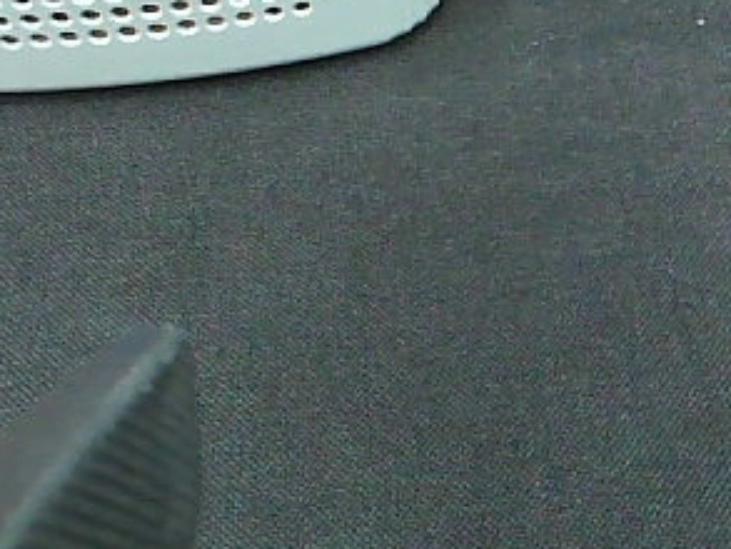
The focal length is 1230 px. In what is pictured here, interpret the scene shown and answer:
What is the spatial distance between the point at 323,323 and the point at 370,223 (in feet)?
0.133

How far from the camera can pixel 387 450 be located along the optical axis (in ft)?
1.269

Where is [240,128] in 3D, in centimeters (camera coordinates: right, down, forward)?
(-4.6, -5.4, 46.0)

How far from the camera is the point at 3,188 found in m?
0.457

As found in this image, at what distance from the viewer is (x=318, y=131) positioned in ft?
1.492

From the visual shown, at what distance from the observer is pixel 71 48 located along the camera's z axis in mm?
454

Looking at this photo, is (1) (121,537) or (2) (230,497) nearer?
(1) (121,537)

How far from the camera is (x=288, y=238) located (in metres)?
0.431

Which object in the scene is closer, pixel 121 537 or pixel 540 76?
pixel 121 537

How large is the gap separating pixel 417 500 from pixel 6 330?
0.148 m

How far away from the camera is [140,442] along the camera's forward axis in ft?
0.356

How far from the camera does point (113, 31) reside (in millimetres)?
447

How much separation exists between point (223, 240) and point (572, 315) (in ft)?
0.402

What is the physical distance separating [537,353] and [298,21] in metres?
0.151

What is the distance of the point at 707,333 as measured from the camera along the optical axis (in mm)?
394

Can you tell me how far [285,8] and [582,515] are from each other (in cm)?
20.3

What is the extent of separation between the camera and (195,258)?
43.1cm

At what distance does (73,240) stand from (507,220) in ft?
0.489

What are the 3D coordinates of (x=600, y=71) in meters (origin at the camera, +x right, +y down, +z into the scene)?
(0.088, -0.076, 0.455)

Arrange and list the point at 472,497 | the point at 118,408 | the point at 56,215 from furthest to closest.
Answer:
the point at 56,215 → the point at 472,497 → the point at 118,408

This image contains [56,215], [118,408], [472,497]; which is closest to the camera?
[118,408]

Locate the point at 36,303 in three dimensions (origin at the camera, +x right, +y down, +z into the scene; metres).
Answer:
(-0.107, 0.008, 0.429)
